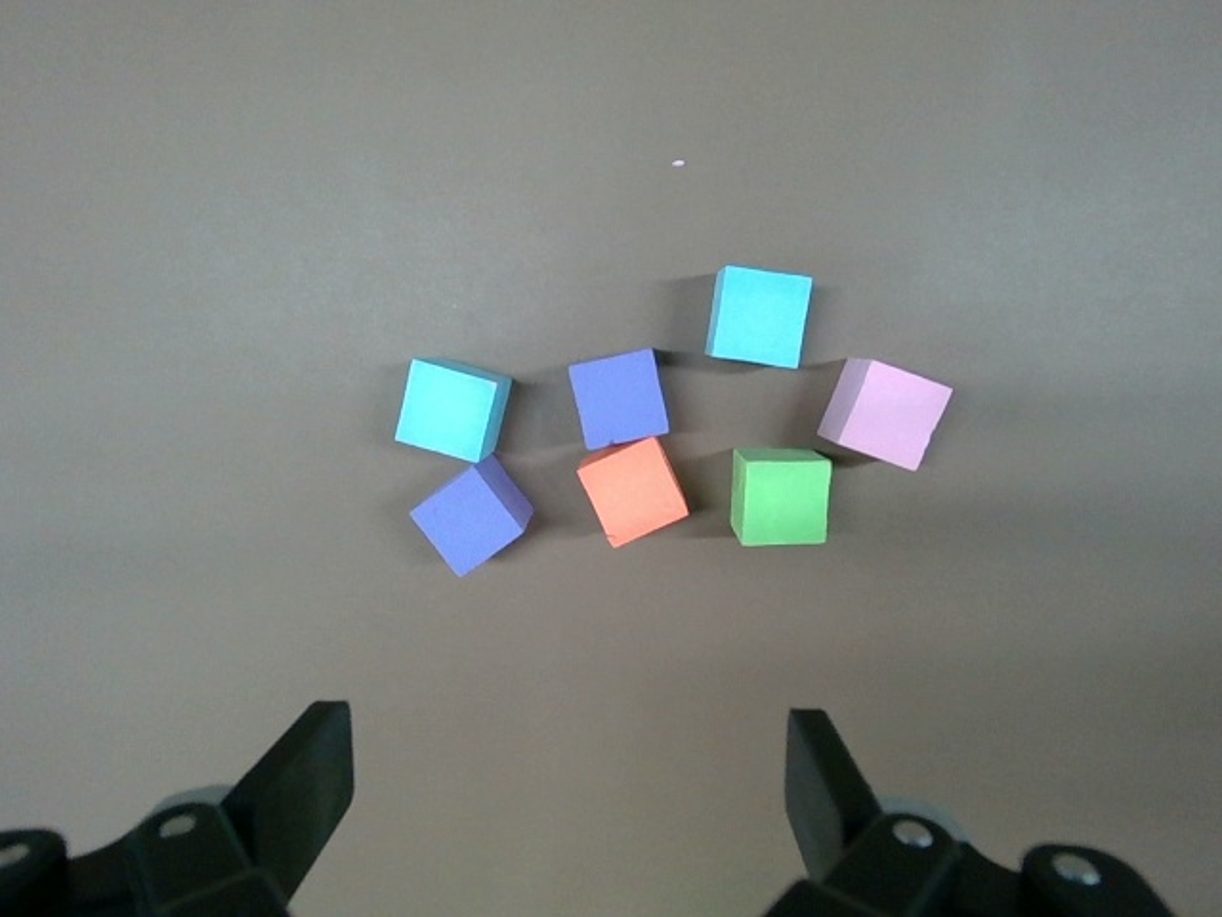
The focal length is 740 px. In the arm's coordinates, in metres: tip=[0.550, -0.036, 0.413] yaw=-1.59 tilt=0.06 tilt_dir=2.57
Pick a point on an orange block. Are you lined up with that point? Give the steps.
Orange block: pixel (631, 482)
Spot straight below the gripper: (618, 485)
Offset right in the picture ≈ 0.009 m
Offset up in the picture ≈ 0.002 m
Picture right, in the arm's axes = (cos(yaw), sin(yaw)) = (cos(-1.59), sin(-1.59)) = (-0.019, -1.000)
Picture up, in the arm's axes = (-sin(yaw), cos(yaw)) = (1.000, -0.019)
Move = offset right × picture right + offset up × picture up = 0.009 × (-0.019, -1.000) + 0.002 × (1.000, -0.019) = (0.002, -0.009) m
Goal = tip + move = (0.550, -0.036) + (0.002, -0.009) = (0.552, -0.045) m
Length of the move = √(0.002² + (-0.009)²) = 0.009 m
Lined up (within 0.02 m)? 0.009 < 0.02, so yes
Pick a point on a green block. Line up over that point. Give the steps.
Green block: pixel (783, 486)
Spot straight below the gripper: (618, 485)
Offset right in the picture ≈ 0.116 m
Offset up in the picture ≈ -0.003 m
Picture right, in the arm's axes = (cos(yaw), sin(yaw)) = (cos(-1.59), sin(-1.59)) = (-0.019, -1.000)
Picture up, in the arm's axes = (-sin(yaw), cos(yaw)) = (1.000, -0.019)
Move = offset right × picture right + offset up × picture up = 0.116 × (-0.019, -1.000) + (-0.003) × (1.000, -0.019) = (-0.005, -0.116) m
Goal = tip + move = (0.550, -0.036) + (-0.005, -0.116) = (0.545, -0.152) m
Length of the move = √((-0.005)² + (-0.116)²) = 0.116 m
Lined up already (within 0.02 m)? 0.116 ≥ 0.02, so no
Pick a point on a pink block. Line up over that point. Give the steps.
Pink block: pixel (884, 411)
Spot straight below the gripper: (618, 485)
Offset right in the picture ≈ 0.185 m
Offset up in the picture ≈ 0.049 m
Picture right, in the arm's axes = (cos(yaw), sin(yaw)) = (cos(-1.59), sin(-1.59)) = (-0.019, -1.000)
Picture up, in the arm's axes = (-sin(yaw), cos(yaw)) = (1.000, -0.019)
Move = offset right × picture right + offset up × picture up = 0.185 × (-0.019, -1.000) + 0.049 × (1.000, -0.019) = (0.045, -0.186) m
Goal = tip + move = (0.550, -0.036) + (0.045, -0.186) = (0.595, -0.222) m
Length of the move = √(0.045² + (-0.186)²) = 0.191 m
Lined up already (within 0.02 m)? 0.191 ≥ 0.02, so no
